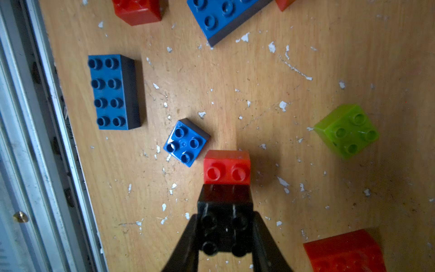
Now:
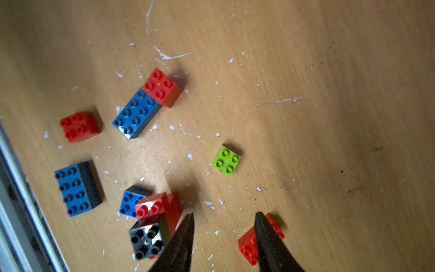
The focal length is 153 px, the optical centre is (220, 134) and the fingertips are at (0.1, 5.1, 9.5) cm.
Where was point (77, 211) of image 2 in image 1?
[110, 125]
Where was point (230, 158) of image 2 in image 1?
[360, 131]
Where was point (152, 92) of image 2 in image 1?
out of view
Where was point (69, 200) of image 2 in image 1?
[101, 105]
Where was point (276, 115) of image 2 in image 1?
out of view
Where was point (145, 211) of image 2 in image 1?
[221, 174]
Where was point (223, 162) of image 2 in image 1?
[344, 133]
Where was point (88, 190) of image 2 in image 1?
[128, 102]
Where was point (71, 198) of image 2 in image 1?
[105, 103]
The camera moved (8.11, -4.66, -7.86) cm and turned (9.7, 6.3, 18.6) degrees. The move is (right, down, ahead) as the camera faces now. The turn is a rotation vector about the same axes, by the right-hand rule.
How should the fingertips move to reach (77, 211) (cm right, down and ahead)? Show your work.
Match in image 1: (110, 125)
Lens distortion: small, but non-square pixels can throw off triangulation
Estimated depth ~ 20.8 cm
Right of the camera ~ -19.5 cm
Down from the camera ~ 9.8 cm
From the fingertips = (right, down, depth) - fingertips = (-19.5, 9.8, 20.8) - (0.1, 5.1, 9.5) = (-19.6, 4.7, 11.3) cm
Would the fingertips close on that exact spot? no
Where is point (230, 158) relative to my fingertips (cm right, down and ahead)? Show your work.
Match in image 1: (360, 131)
Lens distortion: small
With the camera's turn undone = (360, 131) rotated by (-9.7, -6.3, -18.6) degrees = (327, 118)
Shift in x = 327 - 230 = 97 px
Pixels from centre = 327 - 220 = 107 px
Depth = (focal length * move right - pixels from centre * move ahead) / shift = (153 * 8.11 - 107 * (-7.86)) / 97 = (1240.83 - (-841.02)) / 97 = 2081.85 / 97 = 21.5 cm
Right of the camera ~ 1.4 cm
Down from the camera ~ 3.1 cm
From the fingertips = (right, down, depth) - fingertips = (1.4, 3.1, 21.5) - (0.1, 5.1, 9.5) = (1.3, -2.0, 12.0) cm
Would the fingertips close on that exact spot? no
